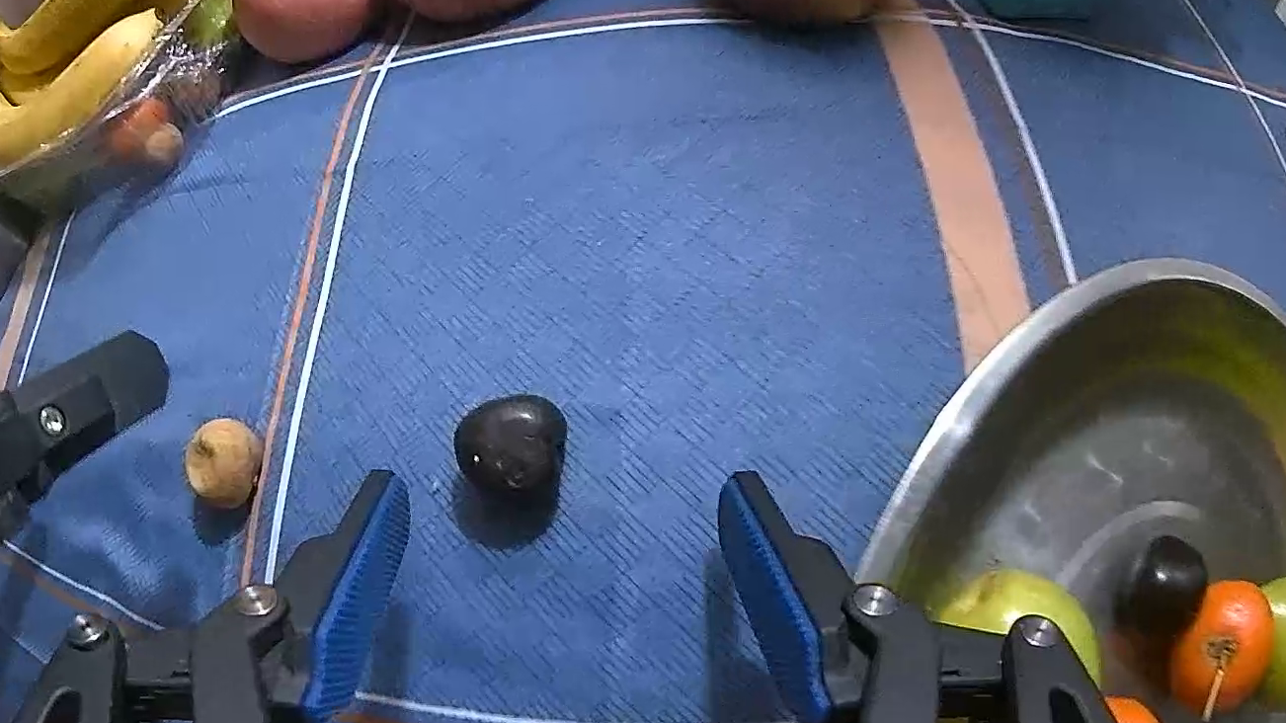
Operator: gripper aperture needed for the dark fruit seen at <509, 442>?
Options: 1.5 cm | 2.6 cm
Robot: 2.6 cm
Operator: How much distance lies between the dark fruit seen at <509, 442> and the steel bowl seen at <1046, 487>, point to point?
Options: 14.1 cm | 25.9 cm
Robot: 14.1 cm
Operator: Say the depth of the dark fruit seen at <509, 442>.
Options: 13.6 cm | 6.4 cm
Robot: 13.6 cm
